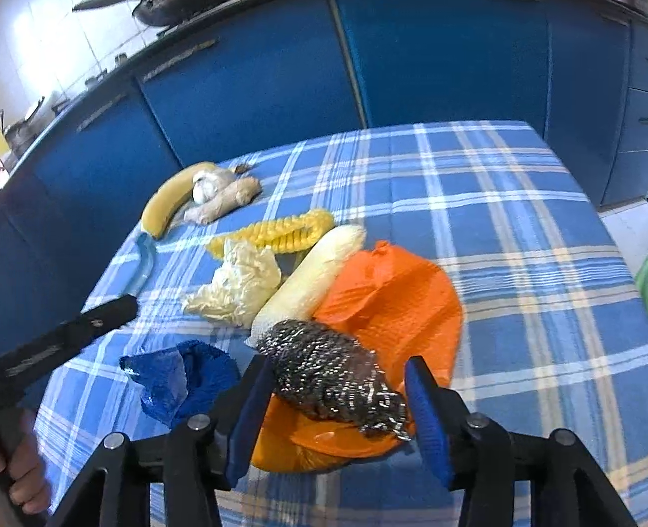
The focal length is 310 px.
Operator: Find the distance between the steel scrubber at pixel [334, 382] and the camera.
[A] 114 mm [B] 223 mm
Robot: A
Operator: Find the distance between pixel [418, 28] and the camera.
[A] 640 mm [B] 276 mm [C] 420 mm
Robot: C
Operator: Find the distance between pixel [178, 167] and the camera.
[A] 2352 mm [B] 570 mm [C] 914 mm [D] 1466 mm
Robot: B
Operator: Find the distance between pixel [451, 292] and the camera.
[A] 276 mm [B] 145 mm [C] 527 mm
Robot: B
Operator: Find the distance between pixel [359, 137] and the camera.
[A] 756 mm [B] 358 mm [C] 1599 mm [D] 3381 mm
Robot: B
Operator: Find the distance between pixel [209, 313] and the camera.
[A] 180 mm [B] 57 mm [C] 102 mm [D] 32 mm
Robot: A
